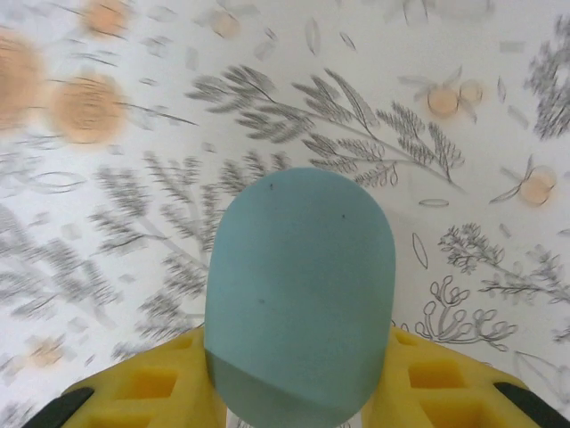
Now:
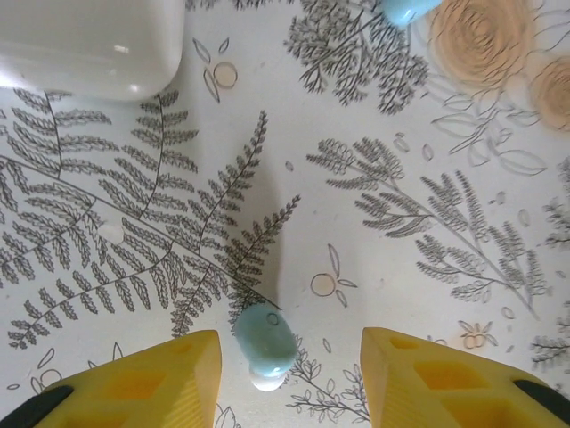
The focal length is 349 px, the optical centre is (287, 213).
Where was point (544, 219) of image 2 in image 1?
[91, 229]
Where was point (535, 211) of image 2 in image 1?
[81, 223]
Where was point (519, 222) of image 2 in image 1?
[65, 237]
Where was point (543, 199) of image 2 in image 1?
[87, 209]
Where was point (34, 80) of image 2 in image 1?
out of view
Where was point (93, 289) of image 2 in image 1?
out of view
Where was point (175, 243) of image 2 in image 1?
out of view
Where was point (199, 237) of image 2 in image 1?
out of view
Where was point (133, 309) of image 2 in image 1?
out of view
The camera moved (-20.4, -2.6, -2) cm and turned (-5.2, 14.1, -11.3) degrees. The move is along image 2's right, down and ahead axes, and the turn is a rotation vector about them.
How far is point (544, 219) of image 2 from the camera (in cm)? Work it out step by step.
Match in image 1: (91, 229)
Lens distortion: small
Without the rotation = (91, 229) rotated by (5.2, -14.1, 11.3) degrees = (-40, 141)
Shift in x = -40 - 544 = -584 px
Pixels from centre = -40 - 287 = -327 px
Depth = (focal length * move right - pixels from centre * move ahead) / shift = (349 * (-20.4) - (-327) * (-2)) / (-584) = (-7119.6 - 654) / (-584) = -7773.6 / (-584) = 13.3 cm
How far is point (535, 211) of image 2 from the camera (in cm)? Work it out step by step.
Match in image 1: (81, 223)
Lens distortion: small
Without the rotation = (81, 223) rotated by (5.2, -14.1, 11.3) degrees = (-53, 131)
Shift in x = -53 - 535 = -588 px
Pixels from centre = -53 - 287 = -340 px
Depth = (focal length * move right - pixels from centre * move ahead) / shift = (349 * (-20.4) - (-340) * (-2)) / (-588) = (-7119.6 - 680) / (-588) = -7799.6 / (-588) = 13.3 cm
